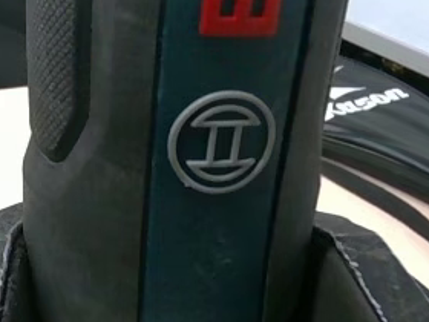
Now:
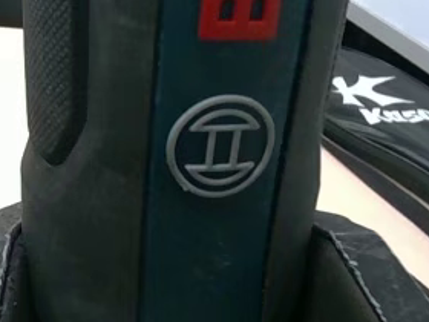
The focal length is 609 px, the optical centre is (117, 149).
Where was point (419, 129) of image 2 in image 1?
[373, 115]
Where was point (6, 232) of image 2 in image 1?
on the gripper
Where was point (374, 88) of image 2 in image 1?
hidden
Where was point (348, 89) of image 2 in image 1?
hidden
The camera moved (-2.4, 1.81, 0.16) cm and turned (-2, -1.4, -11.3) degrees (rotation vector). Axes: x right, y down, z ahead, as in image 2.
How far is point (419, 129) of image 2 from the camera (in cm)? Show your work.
In image 1: (373, 115)
Lens distortion: small
Without the rotation = (373, 115) rotated by (2, 1.4, 11.3) degrees = (395, 146)
Disparity in x = 395 - 419 = -24 px
Pixels from centre = 395 - 117 = 278 px
Depth = (focal length * move right - pixels from centre * move ahead) / disparity = (609 * (-2.4) - 278 * 0.16) / (-24) = (-1461.6 - 44.48) / (-24) = -1506.08 / (-24) = 62.8 cm
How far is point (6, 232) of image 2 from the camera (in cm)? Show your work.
In image 1: it moves with the camera, so can't triangulate
Depth by eye ≈ 7.8 cm
